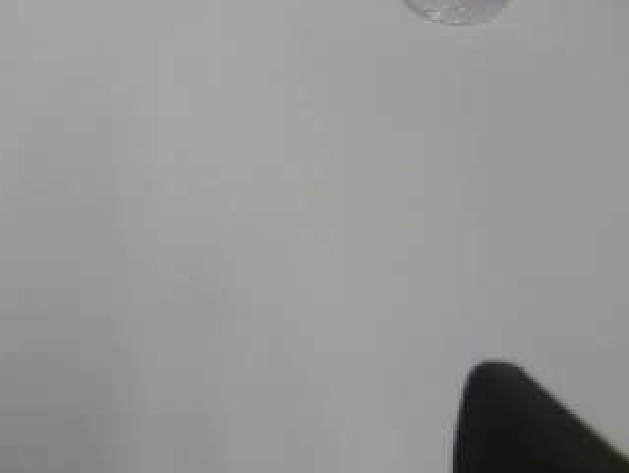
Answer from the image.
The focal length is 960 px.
Which is the closer of the two, point (493, 120) or point (34, 360)?
Answer:
Point (34, 360) is closer.
Please identify which of point (161, 430) and point (340, 243) is nearest the camera.
Answer:
point (161, 430)
Say the depth of point (352, 157). Measure in centimetres. Round it.
Answer:
It's roughly 48 cm from the lens.
